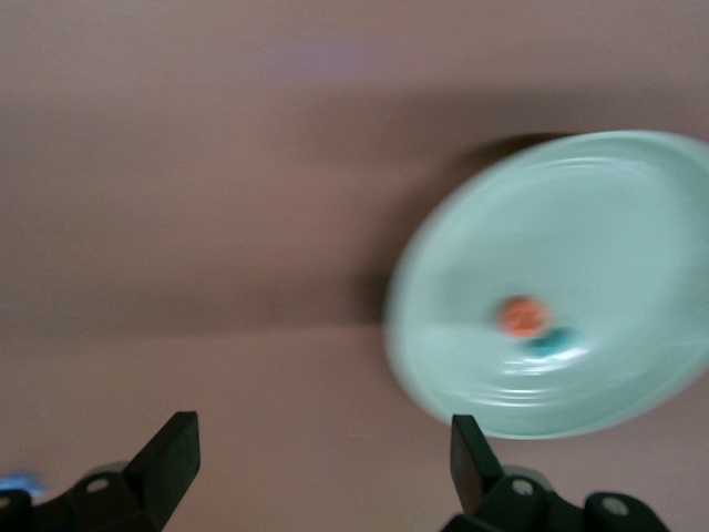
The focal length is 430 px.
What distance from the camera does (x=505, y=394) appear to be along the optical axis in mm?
287

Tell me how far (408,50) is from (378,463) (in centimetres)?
28.5

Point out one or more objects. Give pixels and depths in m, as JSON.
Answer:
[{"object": "teal letter", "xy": [550, 340], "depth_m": 0.270}]

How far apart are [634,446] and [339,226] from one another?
0.291m

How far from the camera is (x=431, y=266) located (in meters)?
0.236

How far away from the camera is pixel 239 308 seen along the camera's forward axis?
0.260 meters

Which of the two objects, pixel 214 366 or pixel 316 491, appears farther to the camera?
pixel 316 491

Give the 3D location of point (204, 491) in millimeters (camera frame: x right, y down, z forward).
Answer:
(-123, 179, 341)

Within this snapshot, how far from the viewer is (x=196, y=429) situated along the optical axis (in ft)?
0.492

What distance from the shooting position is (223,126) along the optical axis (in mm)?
211

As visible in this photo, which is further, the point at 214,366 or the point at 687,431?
the point at 687,431

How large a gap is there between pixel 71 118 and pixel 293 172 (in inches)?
4.31

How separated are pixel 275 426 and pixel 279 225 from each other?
156mm

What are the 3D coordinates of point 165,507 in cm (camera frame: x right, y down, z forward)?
(-5.5, 6.9, 12.3)

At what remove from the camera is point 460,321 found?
10.28 inches

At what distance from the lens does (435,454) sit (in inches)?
12.87

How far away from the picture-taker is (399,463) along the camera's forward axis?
331 mm
